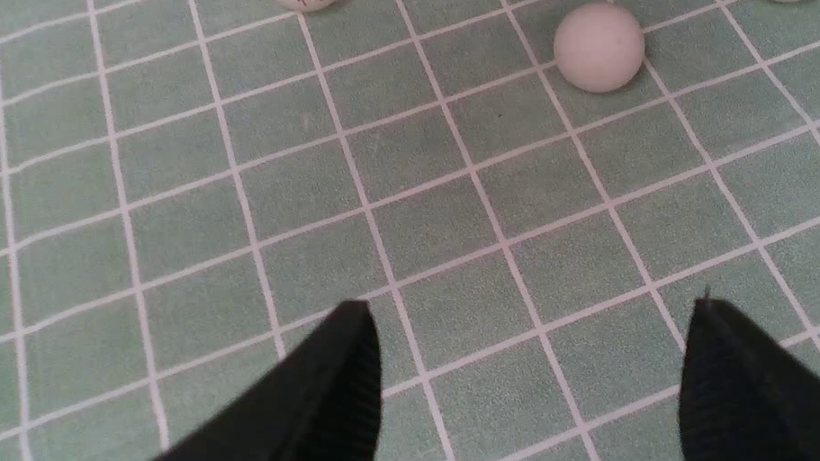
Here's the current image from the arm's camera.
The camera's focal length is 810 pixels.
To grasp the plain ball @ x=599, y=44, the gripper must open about 3.9 centimeters.
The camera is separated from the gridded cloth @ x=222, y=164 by 35.9 centimeters.
